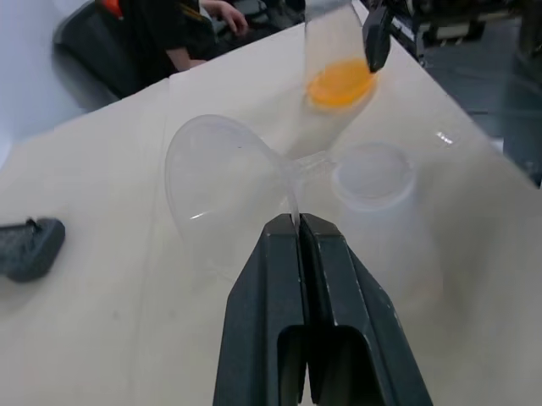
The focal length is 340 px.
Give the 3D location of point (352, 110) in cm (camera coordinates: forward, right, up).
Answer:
(44.9, 11.0, 12.7)

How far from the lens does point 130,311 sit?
35.4 cm

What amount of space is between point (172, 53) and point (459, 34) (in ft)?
3.002

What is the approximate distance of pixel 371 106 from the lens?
1.452 feet

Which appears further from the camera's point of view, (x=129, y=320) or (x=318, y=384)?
(x=129, y=320)

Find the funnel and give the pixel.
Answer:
(222, 187)

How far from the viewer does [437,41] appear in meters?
0.247

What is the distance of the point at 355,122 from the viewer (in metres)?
0.433

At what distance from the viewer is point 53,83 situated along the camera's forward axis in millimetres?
906

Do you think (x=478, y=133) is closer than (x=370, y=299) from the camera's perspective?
No

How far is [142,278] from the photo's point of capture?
377 mm

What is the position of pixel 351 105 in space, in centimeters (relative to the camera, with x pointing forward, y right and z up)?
(45.4, 10.9, 13.5)

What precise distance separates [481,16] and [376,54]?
74mm

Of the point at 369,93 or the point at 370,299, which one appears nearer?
the point at 370,299

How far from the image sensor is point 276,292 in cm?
6.1

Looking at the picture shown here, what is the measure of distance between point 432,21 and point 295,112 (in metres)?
0.262

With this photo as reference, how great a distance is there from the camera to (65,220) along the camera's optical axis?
1.687ft

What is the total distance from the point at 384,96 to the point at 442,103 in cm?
7.5
